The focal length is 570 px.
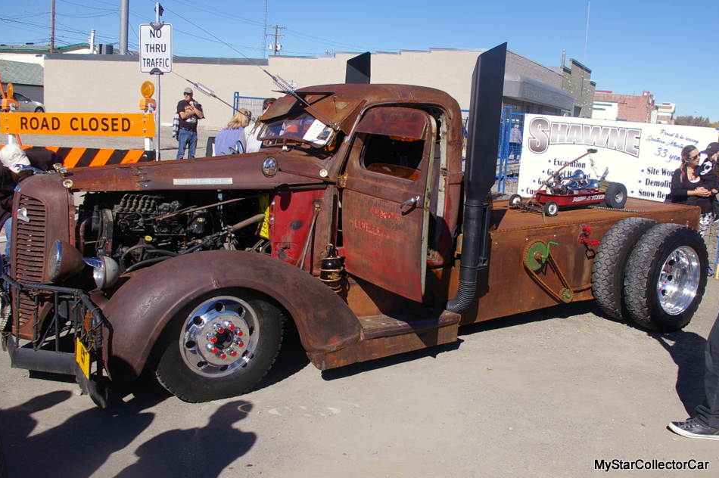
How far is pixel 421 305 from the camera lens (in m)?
4.57

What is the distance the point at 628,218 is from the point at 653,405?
207 cm

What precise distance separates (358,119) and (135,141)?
63.5ft

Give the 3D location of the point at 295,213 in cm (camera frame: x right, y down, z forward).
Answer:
(-47, -19, 416)

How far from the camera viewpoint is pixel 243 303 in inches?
145

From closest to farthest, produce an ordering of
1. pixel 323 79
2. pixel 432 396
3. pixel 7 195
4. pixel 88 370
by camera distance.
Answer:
pixel 88 370
pixel 432 396
pixel 7 195
pixel 323 79

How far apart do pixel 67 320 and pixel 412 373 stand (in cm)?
246

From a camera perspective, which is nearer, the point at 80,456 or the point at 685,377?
the point at 80,456

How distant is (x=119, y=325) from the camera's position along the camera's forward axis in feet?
11.0

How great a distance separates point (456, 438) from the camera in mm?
3509

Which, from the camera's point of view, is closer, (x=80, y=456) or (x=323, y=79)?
(x=80, y=456)

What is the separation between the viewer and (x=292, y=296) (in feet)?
12.4

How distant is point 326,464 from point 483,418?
3.80 feet

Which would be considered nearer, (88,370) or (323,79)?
(88,370)

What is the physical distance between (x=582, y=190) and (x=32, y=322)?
17.2ft

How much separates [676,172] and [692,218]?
1570 mm

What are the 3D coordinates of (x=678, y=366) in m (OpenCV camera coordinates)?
(2.66, 1.06, 4.77)

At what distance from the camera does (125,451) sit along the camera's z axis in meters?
3.19

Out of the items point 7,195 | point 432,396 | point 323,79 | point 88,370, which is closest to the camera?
point 88,370

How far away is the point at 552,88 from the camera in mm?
30889

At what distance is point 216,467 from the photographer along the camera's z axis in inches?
122

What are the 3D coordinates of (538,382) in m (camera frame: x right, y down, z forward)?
(1.36, 1.09, 4.34)

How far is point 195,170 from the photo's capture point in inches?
160
